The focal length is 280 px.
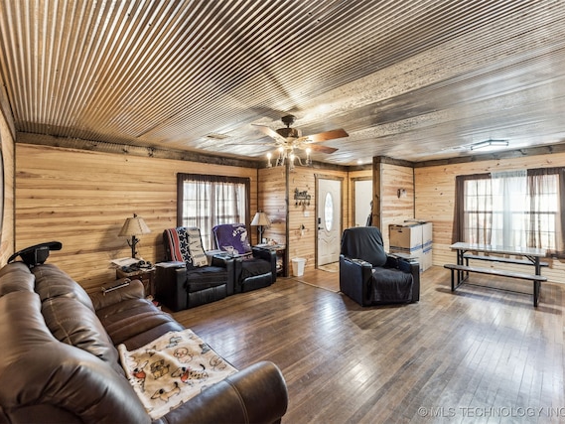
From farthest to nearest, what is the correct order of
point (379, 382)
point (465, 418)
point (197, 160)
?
point (197, 160), point (379, 382), point (465, 418)

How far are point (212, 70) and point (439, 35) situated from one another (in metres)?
1.43

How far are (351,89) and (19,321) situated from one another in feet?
8.22

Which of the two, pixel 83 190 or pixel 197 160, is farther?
pixel 197 160

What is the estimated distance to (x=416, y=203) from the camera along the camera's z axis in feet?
21.6

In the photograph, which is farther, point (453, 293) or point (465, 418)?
point (453, 293)

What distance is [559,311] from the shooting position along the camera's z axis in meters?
3.64

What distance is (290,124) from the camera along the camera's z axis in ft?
10.1

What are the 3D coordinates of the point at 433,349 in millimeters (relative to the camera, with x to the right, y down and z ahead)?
(1507, 1365, 2756)

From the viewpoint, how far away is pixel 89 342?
1300 millimetres

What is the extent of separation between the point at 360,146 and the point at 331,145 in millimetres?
507

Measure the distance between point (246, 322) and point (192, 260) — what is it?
1543 millimetres

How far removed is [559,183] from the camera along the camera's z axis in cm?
480

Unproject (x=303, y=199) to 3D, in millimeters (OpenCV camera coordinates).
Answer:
(440, -272, 5774)

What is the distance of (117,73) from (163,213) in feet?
9.65

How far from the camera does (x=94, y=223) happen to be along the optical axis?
3978mm

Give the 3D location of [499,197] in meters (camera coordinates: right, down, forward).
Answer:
(4.26, -0.29, 5.41)

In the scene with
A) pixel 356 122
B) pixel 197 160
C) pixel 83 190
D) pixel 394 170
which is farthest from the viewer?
pixel 394 170

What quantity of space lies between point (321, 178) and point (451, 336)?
398 centimetres

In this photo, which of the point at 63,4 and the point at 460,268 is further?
the point at 460,268

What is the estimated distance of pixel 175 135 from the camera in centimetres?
377

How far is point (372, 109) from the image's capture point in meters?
2.84

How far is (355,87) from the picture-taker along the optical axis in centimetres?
231
